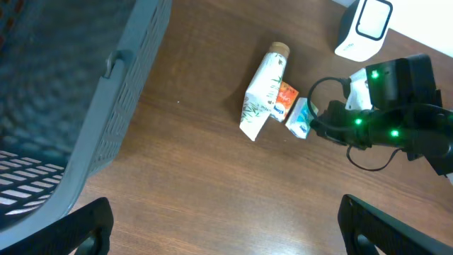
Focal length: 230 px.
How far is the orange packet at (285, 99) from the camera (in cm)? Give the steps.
Physical span ≈ 8.2 cm
Opposite edges: (278, 120), (290, 85)
Apparent span = √((290 − 278)² + (120 − 85)²) = 37 px
Depth = focal length × physical span / apparent span = 230 × 8.2 / 37 = 51.0 cm
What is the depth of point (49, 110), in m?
0.408
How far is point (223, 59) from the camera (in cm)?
50.4
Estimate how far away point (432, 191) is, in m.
0.575
